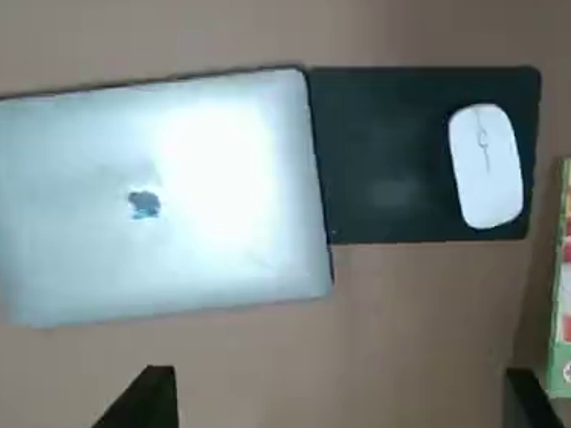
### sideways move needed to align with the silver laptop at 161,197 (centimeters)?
18.5 centimeters left

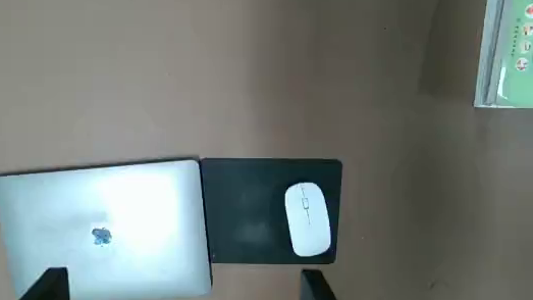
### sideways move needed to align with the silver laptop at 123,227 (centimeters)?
12.3 centimeters left

